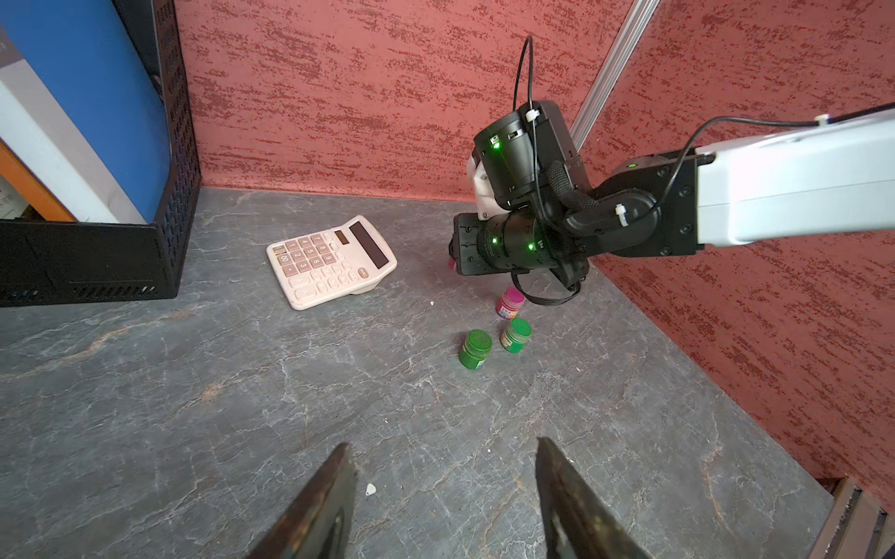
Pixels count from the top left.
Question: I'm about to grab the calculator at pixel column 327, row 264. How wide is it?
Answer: approximately 14.7 cm

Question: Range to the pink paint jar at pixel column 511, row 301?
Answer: approximately 47.6 cm

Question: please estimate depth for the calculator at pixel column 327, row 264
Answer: approximately 42.6 cm

